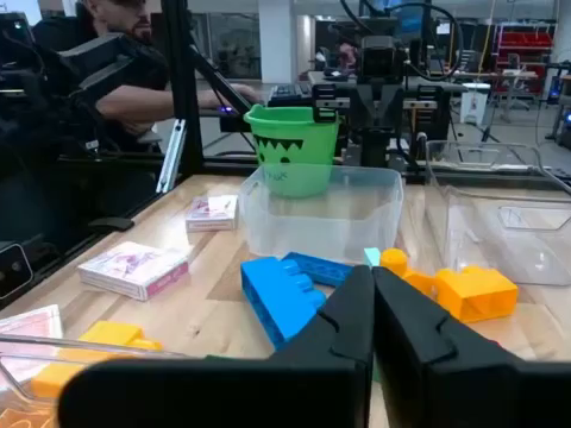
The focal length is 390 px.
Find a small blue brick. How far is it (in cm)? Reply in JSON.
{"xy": [283, 297], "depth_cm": 34.8}
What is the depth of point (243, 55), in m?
4.50
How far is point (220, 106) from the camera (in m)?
0.77
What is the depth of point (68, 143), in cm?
76.8
